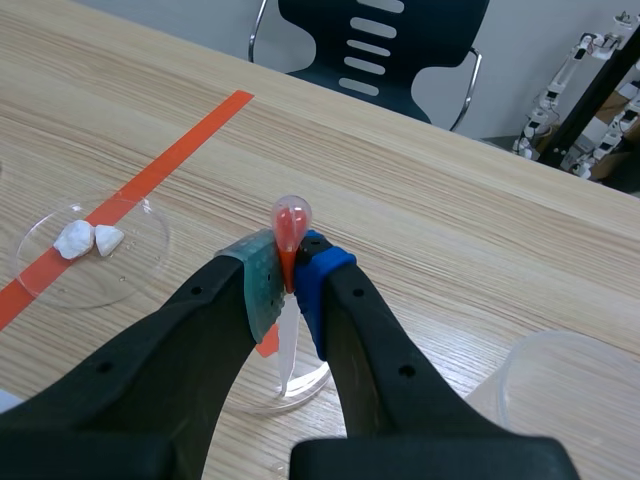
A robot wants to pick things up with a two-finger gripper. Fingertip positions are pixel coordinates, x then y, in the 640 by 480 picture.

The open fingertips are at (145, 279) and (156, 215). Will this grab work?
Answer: No

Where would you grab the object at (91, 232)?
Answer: [[75, 277], [103, 221]]

